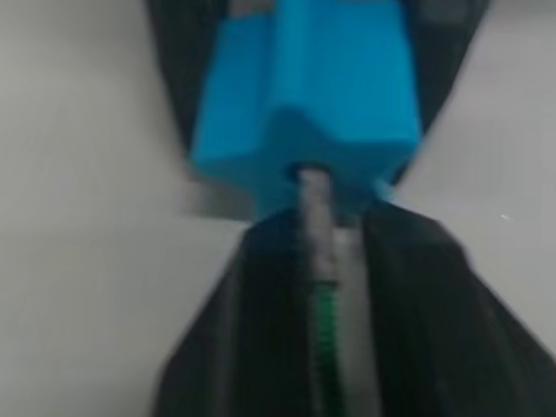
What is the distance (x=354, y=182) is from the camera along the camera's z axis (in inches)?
3.70

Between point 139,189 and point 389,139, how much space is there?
0.142 feet

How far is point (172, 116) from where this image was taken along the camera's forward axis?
114 mm

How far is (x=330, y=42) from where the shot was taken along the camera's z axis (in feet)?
0.315

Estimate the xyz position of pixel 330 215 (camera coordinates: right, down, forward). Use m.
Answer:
(0.007, 0.001, 0.091)

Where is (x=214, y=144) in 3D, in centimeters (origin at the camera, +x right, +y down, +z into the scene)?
(-0.9, -0.9, 9.4)

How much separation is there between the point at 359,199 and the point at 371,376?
0.083ft

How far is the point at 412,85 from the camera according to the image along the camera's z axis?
0.309 feet

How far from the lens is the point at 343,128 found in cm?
8.7

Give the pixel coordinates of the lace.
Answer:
(325, 351)

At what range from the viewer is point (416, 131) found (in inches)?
3.51

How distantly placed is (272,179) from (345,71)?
0.019 metres

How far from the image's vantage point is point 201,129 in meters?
0.096

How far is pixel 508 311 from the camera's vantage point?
0.241 feet
